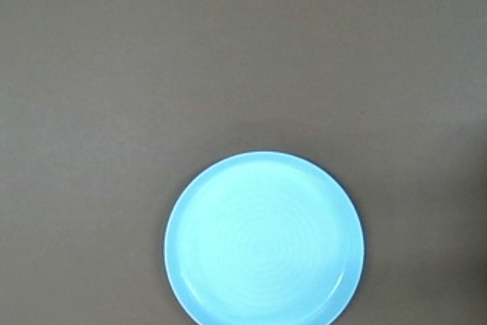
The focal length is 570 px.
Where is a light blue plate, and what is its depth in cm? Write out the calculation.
Pixel: (264, 233)
Opposite edges: (165, 249), (363, 249)
Size in pixels = 363 − 165 = 198 px
Physical size ≈ 18.5 cm
Depth = focal length × physical size ÷ size in pixels = 570 × 18.5 ÷ 198 = 53.3 cm
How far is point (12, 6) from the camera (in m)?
0.54
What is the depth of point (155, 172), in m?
0.55
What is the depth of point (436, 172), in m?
0.53
